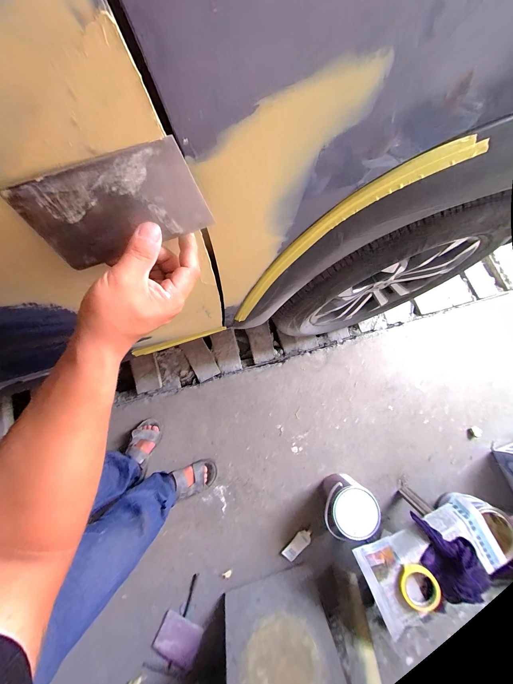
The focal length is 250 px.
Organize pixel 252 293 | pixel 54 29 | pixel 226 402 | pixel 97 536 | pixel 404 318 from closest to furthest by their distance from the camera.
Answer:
pixel 54 29 → pixel 252 293 → pixel 97 536 → pixel 226 402 → pixel 404 318

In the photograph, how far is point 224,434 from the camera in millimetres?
1020

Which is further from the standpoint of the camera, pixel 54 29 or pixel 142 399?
pixel 142 399

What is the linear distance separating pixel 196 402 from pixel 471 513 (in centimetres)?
97.0

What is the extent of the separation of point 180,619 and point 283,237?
128.7 cm

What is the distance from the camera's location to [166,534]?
96.5 centimetres

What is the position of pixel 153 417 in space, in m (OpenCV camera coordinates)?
(-0.418, 0.305, 1.009)

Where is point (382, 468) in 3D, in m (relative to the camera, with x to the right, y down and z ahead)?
(0.476, 0.476, 0.938)

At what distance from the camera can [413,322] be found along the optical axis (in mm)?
1183

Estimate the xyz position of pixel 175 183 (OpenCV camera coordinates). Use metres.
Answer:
(-0.066, -0.128, 0.201)

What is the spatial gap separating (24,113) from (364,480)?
3.851 feet

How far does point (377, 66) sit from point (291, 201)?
0.369 feet

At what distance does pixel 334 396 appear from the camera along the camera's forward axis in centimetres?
104.2

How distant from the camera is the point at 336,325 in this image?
3.477ft

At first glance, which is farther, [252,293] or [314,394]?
[314,394]

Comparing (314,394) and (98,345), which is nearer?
(98,345)

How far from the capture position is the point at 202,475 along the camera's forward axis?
3.116 ft

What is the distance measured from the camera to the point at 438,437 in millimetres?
1051

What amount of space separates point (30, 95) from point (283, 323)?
66.9cm

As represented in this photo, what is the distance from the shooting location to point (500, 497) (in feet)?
2.947

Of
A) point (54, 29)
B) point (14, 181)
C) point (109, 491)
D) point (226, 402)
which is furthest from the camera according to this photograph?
point (226, 402)

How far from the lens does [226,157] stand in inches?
8.11

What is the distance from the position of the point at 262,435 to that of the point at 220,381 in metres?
0.283
